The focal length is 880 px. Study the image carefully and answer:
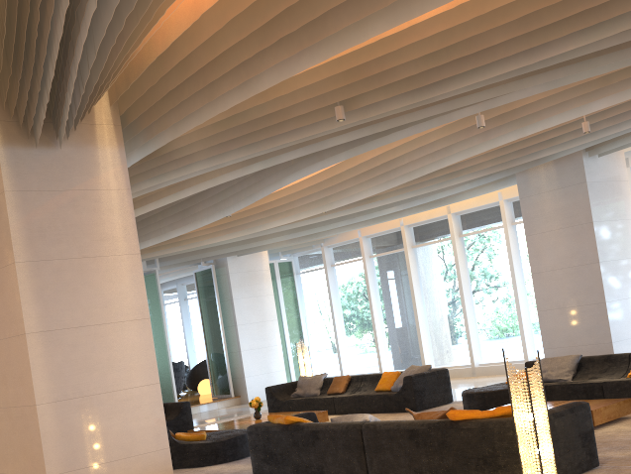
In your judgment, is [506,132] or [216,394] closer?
[506,132]

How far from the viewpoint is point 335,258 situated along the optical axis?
2197cm

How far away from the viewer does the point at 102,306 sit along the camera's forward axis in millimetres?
8019

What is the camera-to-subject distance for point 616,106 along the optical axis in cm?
1162

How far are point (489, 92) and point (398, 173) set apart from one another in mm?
4495

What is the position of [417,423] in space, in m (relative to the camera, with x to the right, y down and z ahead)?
(0.90, 1.64, 7.65)

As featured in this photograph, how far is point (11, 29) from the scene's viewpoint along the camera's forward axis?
627 centimetres

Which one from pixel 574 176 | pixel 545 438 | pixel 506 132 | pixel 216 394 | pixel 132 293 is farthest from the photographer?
pixel 216 394

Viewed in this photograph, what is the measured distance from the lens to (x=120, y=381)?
7997mm

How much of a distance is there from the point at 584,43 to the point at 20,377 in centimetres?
559

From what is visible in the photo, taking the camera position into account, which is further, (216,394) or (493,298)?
(216,394)

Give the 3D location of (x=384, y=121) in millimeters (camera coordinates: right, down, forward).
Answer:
(731, -1212, 9473)

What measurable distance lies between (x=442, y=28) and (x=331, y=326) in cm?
1520

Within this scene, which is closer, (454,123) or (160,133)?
(160,133)

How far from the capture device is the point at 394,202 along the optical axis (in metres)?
16.9

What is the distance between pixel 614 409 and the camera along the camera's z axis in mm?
9580

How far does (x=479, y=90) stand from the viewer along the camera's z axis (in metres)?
8.81

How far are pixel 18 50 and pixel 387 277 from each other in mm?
14791

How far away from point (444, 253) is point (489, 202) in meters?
1.77

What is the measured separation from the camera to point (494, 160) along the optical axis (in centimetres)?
1368

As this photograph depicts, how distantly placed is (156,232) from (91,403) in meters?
8.19

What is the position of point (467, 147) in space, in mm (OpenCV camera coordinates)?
(2000, -1173, 11830)

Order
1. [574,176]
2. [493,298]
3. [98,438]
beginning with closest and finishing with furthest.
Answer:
[98,438] < [574,176] < [493,298]
